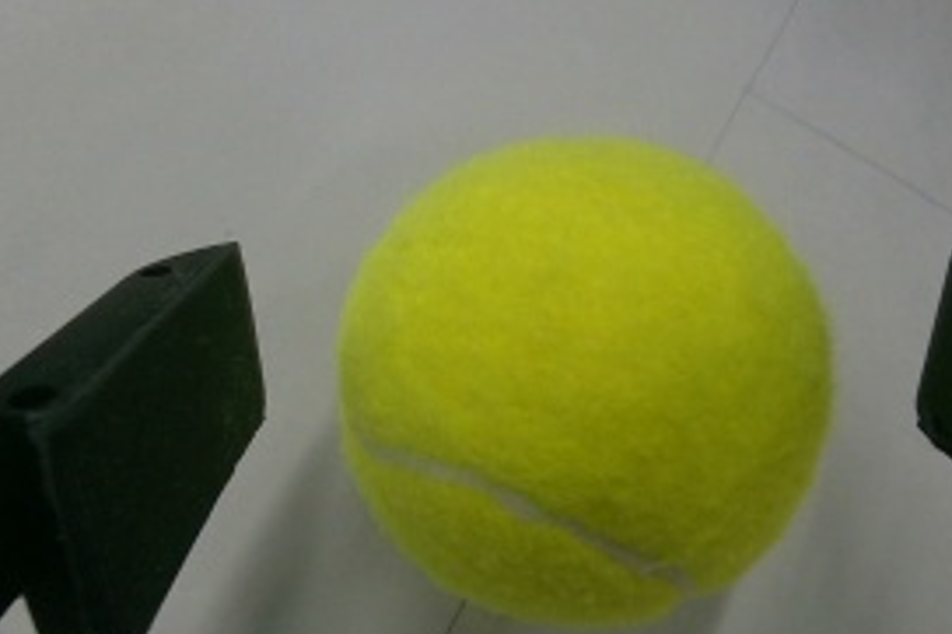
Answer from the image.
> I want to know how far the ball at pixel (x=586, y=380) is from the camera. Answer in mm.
76 mm.
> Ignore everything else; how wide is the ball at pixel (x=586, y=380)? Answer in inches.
2.3 in.
